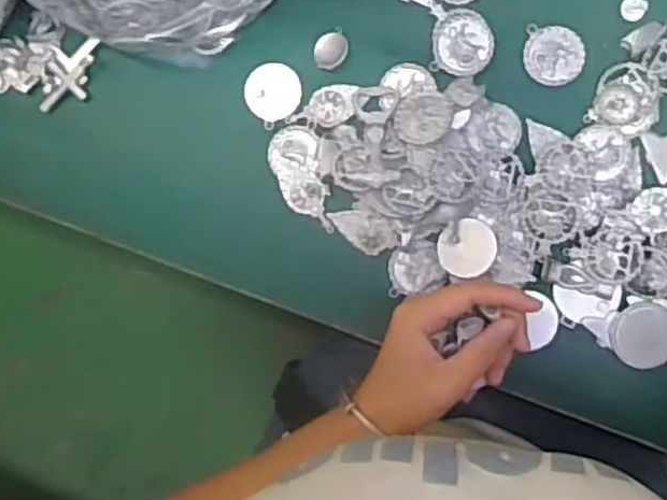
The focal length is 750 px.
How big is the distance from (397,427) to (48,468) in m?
1.062

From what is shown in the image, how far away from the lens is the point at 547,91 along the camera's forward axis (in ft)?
1.561

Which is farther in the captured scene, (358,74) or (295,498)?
(358,74)

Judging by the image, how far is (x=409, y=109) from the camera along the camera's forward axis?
477mm

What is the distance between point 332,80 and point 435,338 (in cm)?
18.6

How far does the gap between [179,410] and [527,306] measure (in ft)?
3.290

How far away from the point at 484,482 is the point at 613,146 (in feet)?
0.794

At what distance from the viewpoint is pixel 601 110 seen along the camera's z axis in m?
0.462

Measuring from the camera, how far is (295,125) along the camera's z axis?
0.496 m

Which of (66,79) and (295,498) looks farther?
(66,79)

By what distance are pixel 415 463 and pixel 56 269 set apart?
1.060m

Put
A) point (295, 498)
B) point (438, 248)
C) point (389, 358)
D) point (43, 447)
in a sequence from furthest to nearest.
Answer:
point (43, 447), point (438, 248), point (389, 358), point (295, 498)

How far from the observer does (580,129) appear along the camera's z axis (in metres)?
0.469

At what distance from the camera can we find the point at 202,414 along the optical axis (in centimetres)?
132.2

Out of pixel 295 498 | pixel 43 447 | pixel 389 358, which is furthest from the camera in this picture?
pixel 43 447

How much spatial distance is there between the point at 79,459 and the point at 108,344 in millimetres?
214

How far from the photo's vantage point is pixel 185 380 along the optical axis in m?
1.315

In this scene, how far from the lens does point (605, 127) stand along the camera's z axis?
0.466 metres

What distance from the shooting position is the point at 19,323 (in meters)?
1.279

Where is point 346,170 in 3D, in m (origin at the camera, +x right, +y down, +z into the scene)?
(0.009, -0.051, 0.476)

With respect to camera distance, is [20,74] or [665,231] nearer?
[665,231]

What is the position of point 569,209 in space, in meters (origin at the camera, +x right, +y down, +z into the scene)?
(0.143, -0.025, 0.450)

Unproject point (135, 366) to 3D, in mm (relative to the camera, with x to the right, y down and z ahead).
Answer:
(-344, 201, 1297)
